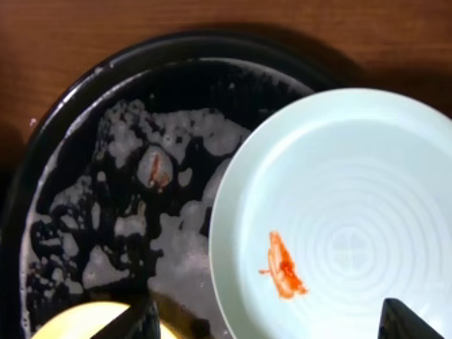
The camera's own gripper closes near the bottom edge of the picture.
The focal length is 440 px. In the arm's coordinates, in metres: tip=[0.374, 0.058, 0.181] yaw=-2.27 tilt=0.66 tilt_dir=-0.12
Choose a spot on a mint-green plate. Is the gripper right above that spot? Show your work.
Mint-green plate: at (376, 246)
Spot straight below the gripper: (383, 267)
Error right in the picture: about -0.003 m
Error up in the picture: about 0.012 m
Picture right, in the arm's axes = (cos(yaw), sin(yaw)) = (cos(-2.27), sin(-2.27)) = (-0.644, -0.765)
Picture up, in the arm's axes = (-sin(yaw), cos(yaw)) = (0.765, -0.644)
Move = error right * picture right + error up * picture up = -0.003 * (-0.644, -0.765) + 0.012 * (0.765, -0.644) = (0.011, -0.005) m
Target = tip + move = (0.374, 0.058) + (0.011, -0.005) = (0.385, 0.053) m
Length of the move = sqrt(0.011^2 + (-0.005)^2) = 0.012 m
Lined up (within 0.02 m)? 0.012 < 0.02, so yes
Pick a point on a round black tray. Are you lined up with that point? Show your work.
Round black tray: at (26, 207)
Spot straight below the gripper: (383, 267)
Error right in the picture: about -0.305 m
Error up in the picture: about 0.039 m
Picture right, in the arm's axes = (cos(yaw), sin(yaw)) = (cos(-2.27), sin(-2.27)) = (-0.644, -0.765)
Picture up, in the arm's axes = (-sin(yaw), cos(yaw)) = (0.765, -0.644)
Move = error right * picture right + error up * picture up = -0.305 * (-0.644, -0.765) + 0.039 * (0.765, -0.644) = (0.226, 0.208) m
Target = tip + move = (0.374, 0.058) + (0.226, 0.208) = (0.600, 0.266) m
Length of the move = sqrt(0.226^2 + 0.208^2) = 0.307 m
Lined up (within 0.02 m)? 0.307 >= 0.02, so no
